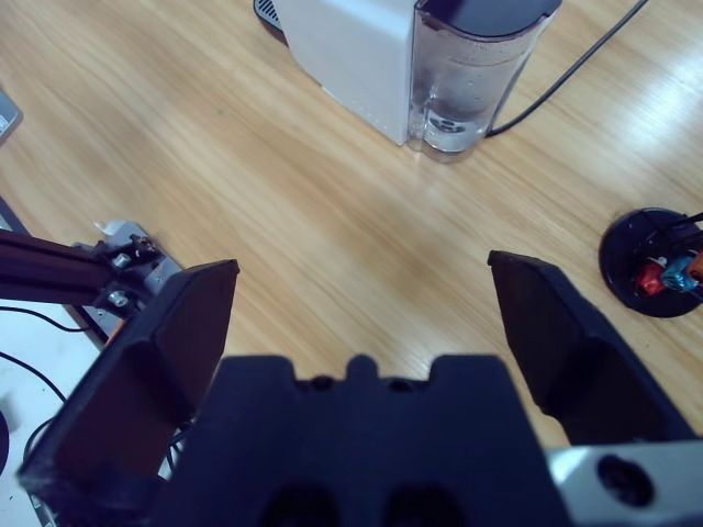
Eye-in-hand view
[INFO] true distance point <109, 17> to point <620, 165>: 69 cm
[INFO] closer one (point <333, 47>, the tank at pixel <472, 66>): The tank at pixel <472, 66>
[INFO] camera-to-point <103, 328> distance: 37 cm
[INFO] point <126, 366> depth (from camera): 7 cm
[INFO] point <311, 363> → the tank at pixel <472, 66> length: 30 cm
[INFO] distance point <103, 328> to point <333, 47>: 39 cm
